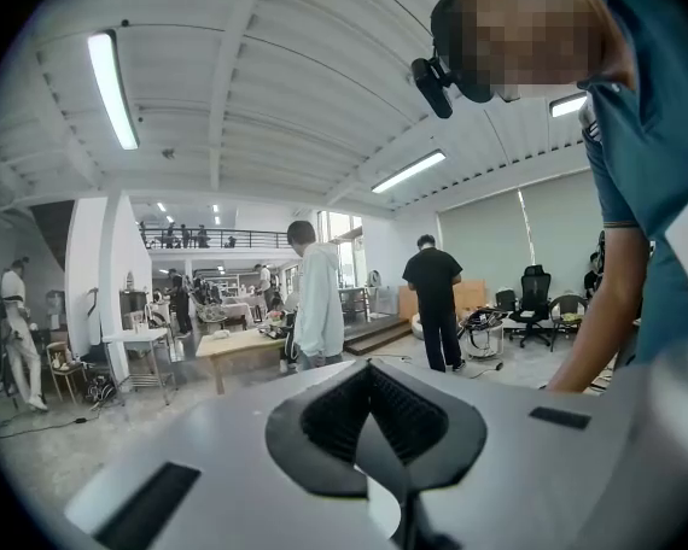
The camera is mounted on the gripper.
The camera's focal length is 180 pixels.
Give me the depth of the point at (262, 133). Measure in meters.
The camera is 1.605 meters from the point at (262, 133).
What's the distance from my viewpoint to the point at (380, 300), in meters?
Looks like 4.677 meters.
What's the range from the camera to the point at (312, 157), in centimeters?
The camera is 215.4 centimeters from the point at (312, 157).
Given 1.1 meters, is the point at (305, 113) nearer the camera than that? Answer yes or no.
No.
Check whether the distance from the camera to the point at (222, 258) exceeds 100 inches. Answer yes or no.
Yes.
